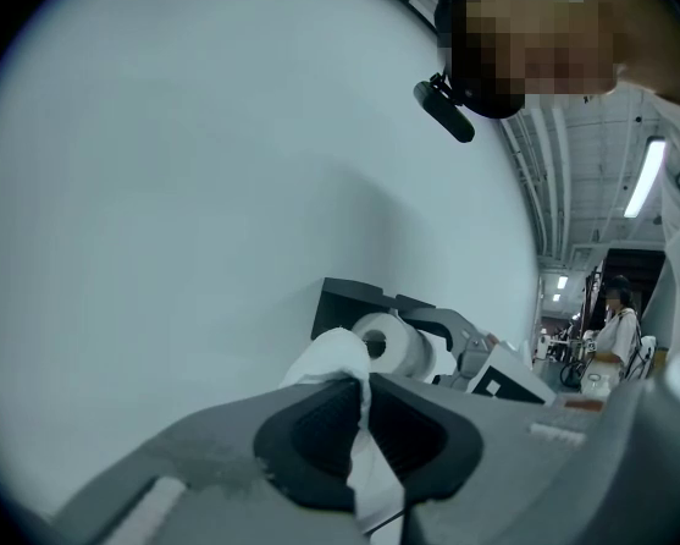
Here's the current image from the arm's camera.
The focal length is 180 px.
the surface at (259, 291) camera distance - 9.2 in.
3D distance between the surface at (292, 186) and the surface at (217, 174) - 3.9 in.
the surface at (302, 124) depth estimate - 9.5 in.
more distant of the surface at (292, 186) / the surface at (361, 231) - The surface at (361, 231).
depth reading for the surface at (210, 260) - 7.9 in.
